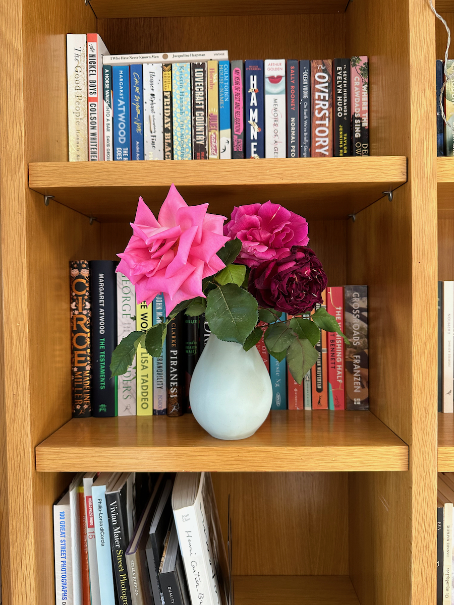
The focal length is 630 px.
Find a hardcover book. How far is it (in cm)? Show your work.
Location: (80, 338)
Opposite edges: (79, 260), (81, 417)
Apparent size = sqrt((81 - 79)**2 + (417 - 260)**2) = 157 px
Physical size ~ 24.1 cm
Depth = focal length * physical size / apparent size = 630 * 24.1 / 157 = 96.7 cm
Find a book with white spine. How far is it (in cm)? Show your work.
Location: (121, 333)
Opposite edges: (124, 275), (127, 414)
Apparent size = sqrt((127 - 124)**2 + (414 - 275)**2) = 139 px
Physical size ~ 21.7 cm
Depth = focal length * physical size / apparent size = 630 * 21.7 / 139 = 98.4 cm
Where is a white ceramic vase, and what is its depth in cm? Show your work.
Location: (229, 389)
Opposite edges: (223, 341), (235, 438)
Apparent size = sqrt((235 - 223)**2 + (438 - 341)**2) = 98 px
Physical size ~ 13.3 cm
Depth = focal length * physical size / apparent size = 630 * 13.3 / 98 = 85.5 cm
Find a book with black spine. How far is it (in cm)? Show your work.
Location: (103, 337)
Opposite edges: (103, 260), (104, 415)
Apparent size = sqrt((104 - 103)**2 + (415 - 260)**2) = 155 px
Physical size ~ 24.1 cm
Depth = focal length * physical size / apparent size = 630 * 24.1 / 155 = 98.0 cm
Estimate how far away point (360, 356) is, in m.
0.99
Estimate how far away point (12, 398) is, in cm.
83.9
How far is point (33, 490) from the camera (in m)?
0.84
